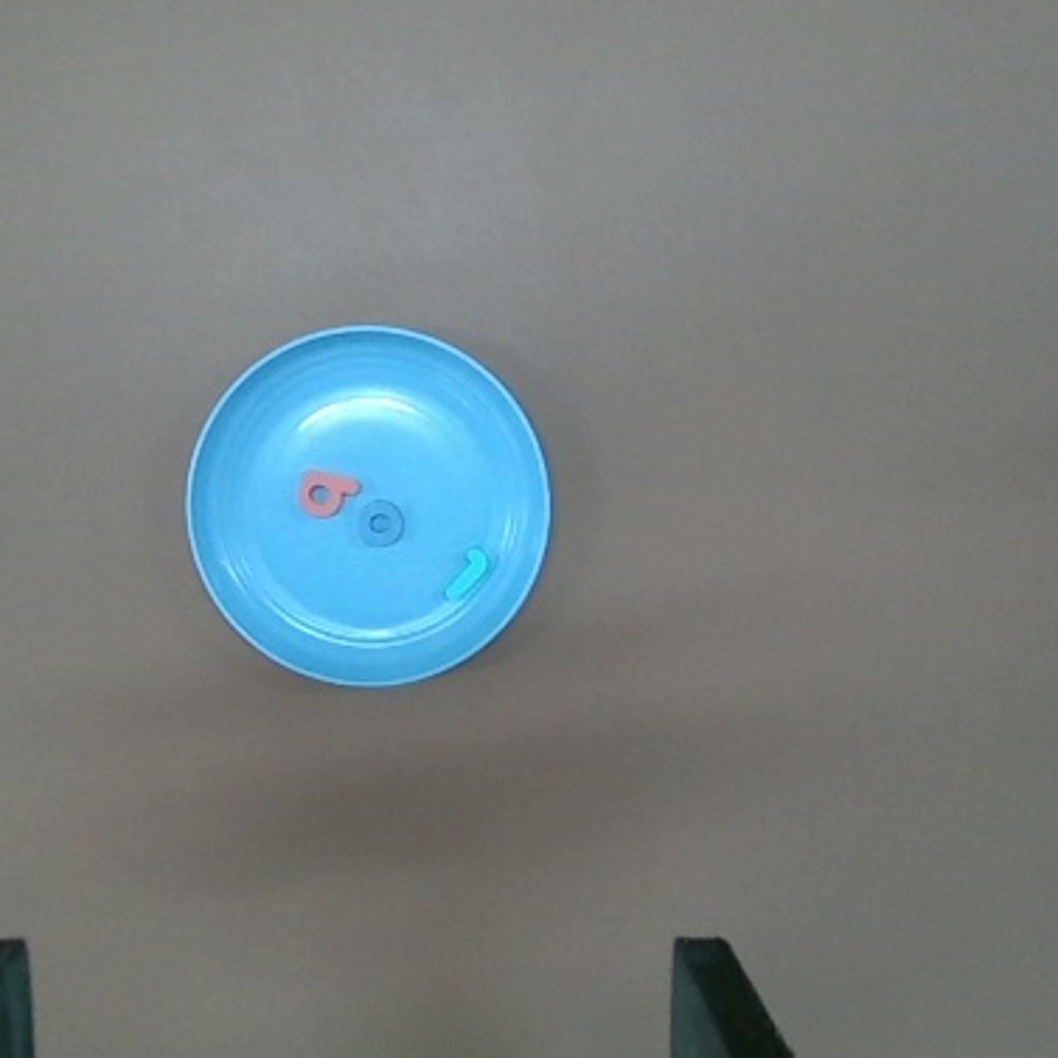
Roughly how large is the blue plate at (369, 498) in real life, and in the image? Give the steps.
Real size: about 19.7 cm
Edge pixels: (369, 326), (369, 686)
Apparent size = 686 - 326 = 360 px
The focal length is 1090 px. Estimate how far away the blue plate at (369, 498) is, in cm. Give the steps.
Depth = focal length * real size / apparent size = 1090 * 19.7 / 360 = 59.6 cm
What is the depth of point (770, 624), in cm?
62.8
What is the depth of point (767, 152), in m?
0.586
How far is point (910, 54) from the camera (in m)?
0.578
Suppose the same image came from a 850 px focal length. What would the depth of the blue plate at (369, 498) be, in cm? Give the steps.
Depth = focal length * real size / apparent size = 850 * 19.7 / 360 = 46.5 cm
